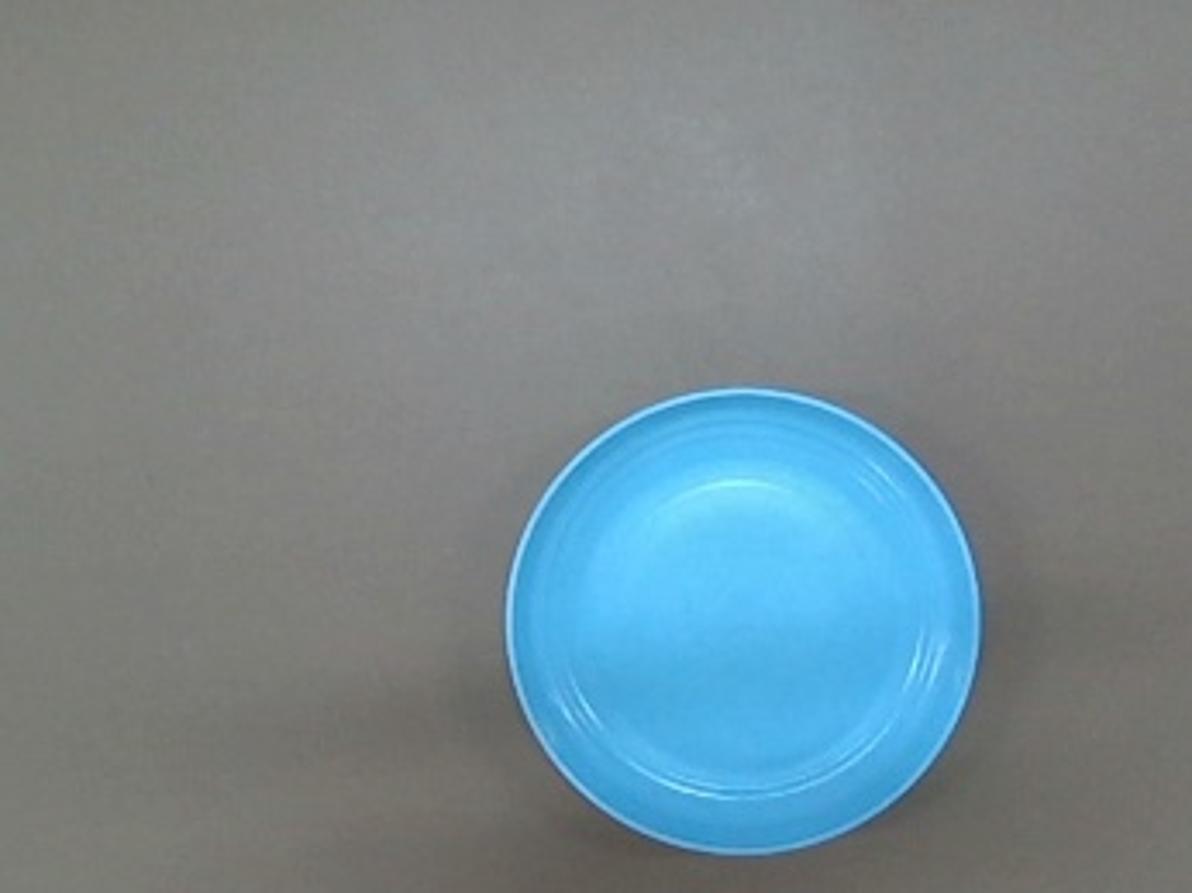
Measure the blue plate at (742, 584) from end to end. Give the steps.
Real span ≈ 19.5 cm
Edge pixels: (508, 622), (976, 622)
Span in the image = 976 − 508 = 468 px
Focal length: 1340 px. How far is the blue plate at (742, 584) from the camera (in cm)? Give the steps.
Depth = focal length × real span ÷ span in the image = 1340 × 19.5 ÷ 468 = 55.8 cm
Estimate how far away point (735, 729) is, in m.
0.579
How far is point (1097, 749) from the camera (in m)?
0.584
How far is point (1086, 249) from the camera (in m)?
0.561
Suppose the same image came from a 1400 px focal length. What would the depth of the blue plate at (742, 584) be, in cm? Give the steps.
Depth = focal length × real span ÷ span in the image = 1400 × 19.5 ÷ 468 = 58.3 cm
